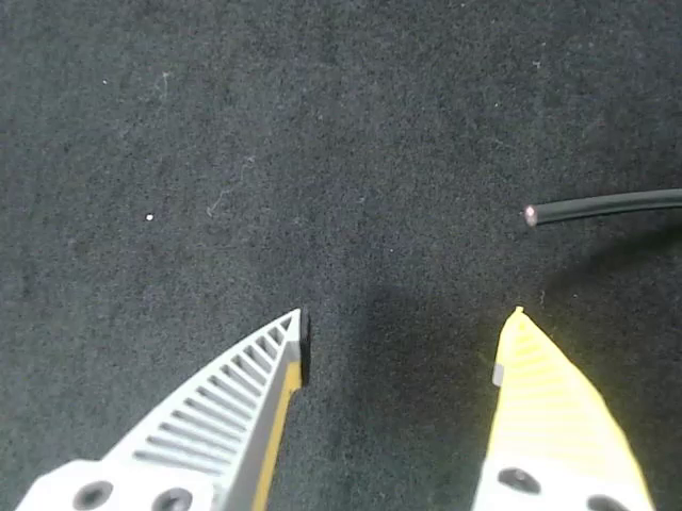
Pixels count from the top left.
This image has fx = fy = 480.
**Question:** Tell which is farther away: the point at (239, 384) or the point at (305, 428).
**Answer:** The point at (305, 428)

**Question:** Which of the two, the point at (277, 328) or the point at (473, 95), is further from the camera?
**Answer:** The point at (473, 95)

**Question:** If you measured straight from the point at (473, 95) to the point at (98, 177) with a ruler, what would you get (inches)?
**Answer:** 4.9 inches

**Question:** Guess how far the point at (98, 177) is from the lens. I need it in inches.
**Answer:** 6.3 inches

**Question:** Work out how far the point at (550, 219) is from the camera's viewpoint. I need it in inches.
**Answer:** 5.7 inches

